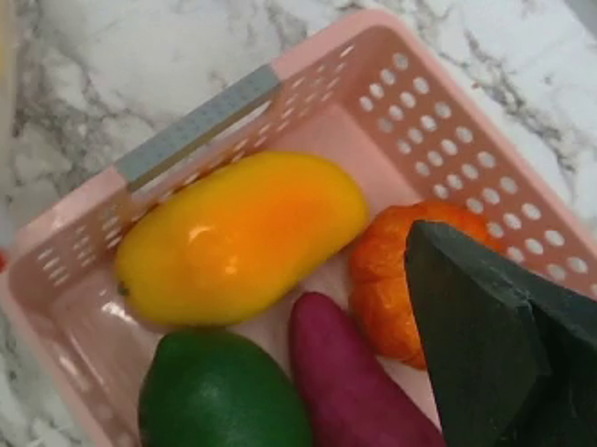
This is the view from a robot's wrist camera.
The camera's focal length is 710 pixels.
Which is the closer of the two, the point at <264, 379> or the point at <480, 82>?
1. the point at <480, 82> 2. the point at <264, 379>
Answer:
2.
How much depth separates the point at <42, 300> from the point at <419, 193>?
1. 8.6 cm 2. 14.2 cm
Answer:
1.
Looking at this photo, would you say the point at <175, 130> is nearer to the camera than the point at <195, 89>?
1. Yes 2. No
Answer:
1.
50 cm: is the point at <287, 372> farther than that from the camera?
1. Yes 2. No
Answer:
2.
